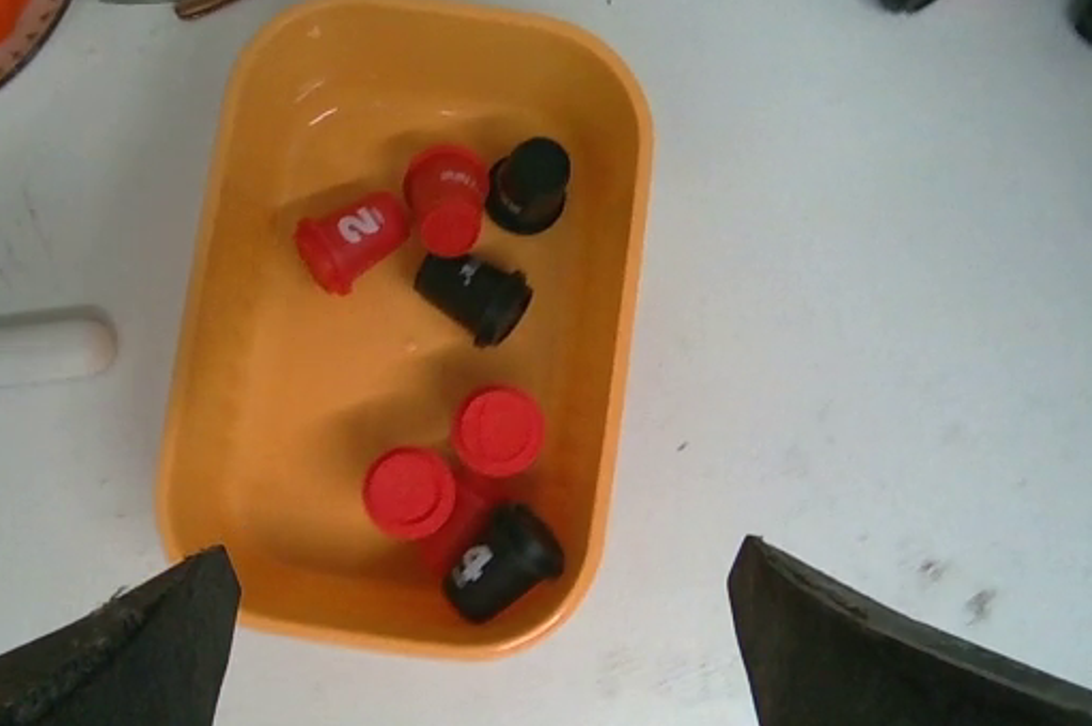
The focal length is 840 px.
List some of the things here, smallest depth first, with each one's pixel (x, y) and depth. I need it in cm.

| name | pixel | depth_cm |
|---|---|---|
| black plastic cup | [516, 549] | 31.0 |
| red plastic cup | [411, 494] | 32.5 |
| red plastic cup | [498, 432] | 32.7 |
| red plastic cup | [477, 498] | 33.1 |
| black plastic cup | [528, 186] | 33.6 |
| red plastic cup | [445, 186] | 33.7 |
| black plastic cup | [486, 300] | 34.1 |
| red plastic cup | [336, 248] | 34.1 |

